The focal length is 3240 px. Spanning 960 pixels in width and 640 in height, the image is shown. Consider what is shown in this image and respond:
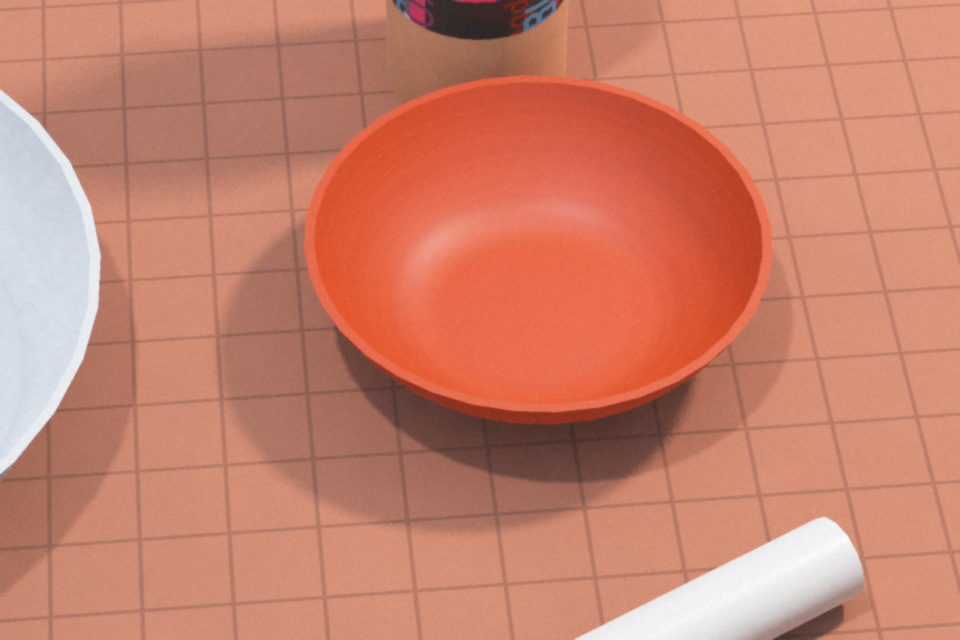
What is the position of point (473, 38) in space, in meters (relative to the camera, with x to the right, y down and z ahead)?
(-0.002, -0.090, 1.037)

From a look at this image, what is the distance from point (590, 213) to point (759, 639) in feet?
0.585

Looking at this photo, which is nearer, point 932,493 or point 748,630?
point 748,630

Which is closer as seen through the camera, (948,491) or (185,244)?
(948,491)

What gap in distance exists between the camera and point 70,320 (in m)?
0.961

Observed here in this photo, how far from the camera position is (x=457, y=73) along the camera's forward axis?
1.049 meters

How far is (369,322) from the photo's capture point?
38.82 inches

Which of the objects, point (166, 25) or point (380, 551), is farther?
point (166, 25)

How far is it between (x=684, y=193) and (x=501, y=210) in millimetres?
59

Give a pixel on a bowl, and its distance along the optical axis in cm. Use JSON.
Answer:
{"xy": [538, 247], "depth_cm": 102.5}

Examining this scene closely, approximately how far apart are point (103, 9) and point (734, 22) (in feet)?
0.707

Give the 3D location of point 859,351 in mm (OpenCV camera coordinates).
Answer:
(117, 10, 1002)

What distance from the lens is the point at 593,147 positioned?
40.60 inches

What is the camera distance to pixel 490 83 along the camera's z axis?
3.369ft

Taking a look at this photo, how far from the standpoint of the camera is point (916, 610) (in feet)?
3.063

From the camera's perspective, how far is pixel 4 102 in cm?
100.9

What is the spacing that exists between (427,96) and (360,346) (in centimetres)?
10.8

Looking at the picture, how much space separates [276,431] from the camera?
97.7 cm
